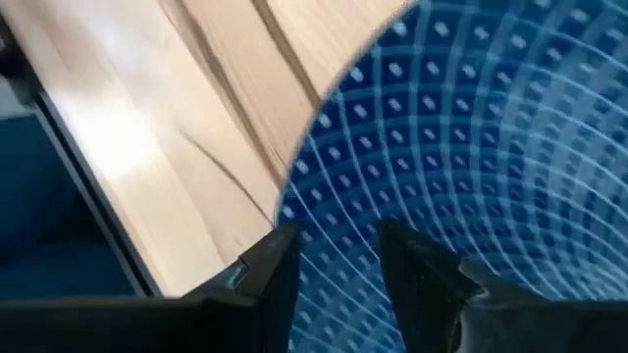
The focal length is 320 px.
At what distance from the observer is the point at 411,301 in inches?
3.43

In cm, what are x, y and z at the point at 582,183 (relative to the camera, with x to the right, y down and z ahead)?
(7.5, 0.2, 8.8)

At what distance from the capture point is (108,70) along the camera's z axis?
0.546 feet

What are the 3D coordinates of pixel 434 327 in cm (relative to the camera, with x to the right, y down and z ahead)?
(2.8, 3.5, 7.3)

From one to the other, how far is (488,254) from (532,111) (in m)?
0.044

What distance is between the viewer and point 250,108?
5.37 inches

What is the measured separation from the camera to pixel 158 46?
15.1 cm

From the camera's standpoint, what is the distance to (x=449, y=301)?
2.62 inches

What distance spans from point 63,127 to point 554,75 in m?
0.238

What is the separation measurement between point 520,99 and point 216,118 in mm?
116

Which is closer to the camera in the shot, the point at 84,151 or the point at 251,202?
the point at 251,202

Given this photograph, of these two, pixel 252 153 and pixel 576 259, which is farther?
pixel 252 153

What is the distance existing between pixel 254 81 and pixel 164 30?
0.181ft

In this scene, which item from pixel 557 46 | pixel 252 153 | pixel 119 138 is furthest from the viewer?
pixel 119 138

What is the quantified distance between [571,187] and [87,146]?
22.4 centimetres

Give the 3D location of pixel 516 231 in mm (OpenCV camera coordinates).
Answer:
(62, 17, 96)

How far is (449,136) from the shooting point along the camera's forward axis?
0.317 ft

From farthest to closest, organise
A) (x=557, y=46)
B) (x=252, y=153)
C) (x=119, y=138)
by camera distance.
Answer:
(x=119, y=138)
(x=252, y=153)
(x=557, y=46)

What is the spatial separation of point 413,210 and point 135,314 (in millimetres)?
86

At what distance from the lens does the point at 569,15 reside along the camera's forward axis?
0.080m

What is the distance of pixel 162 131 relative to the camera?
0.519 feet

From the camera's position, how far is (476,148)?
0.314 ft

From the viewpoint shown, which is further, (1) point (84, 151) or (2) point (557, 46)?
(1) point (84, 151)
